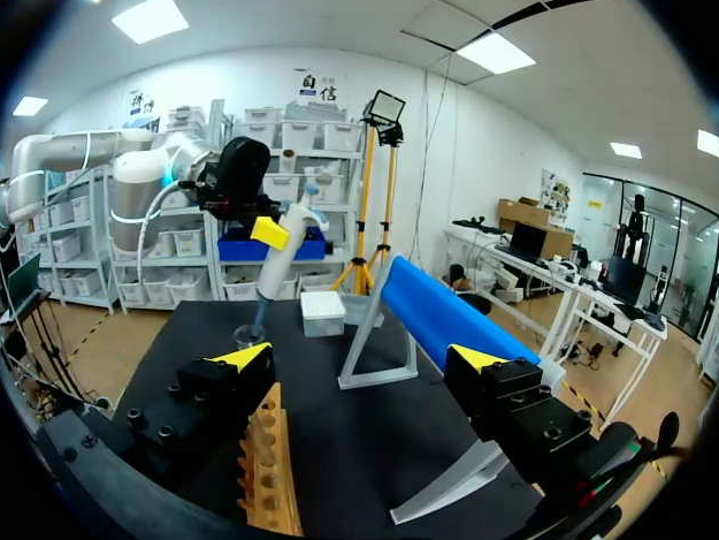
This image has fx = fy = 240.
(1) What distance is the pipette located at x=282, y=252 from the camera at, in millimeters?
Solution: roughly 256 millimeters
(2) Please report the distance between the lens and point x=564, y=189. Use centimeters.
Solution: roughly 322.4 centimeters
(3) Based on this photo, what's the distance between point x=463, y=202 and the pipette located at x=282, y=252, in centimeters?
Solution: roughly 292.5 centimeters
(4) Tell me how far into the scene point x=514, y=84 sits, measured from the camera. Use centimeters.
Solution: roughly 174.9 centimeters
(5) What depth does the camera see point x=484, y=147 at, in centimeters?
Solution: roughly 254.8 centimeters
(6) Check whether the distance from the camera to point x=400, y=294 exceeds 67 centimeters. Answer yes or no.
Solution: no
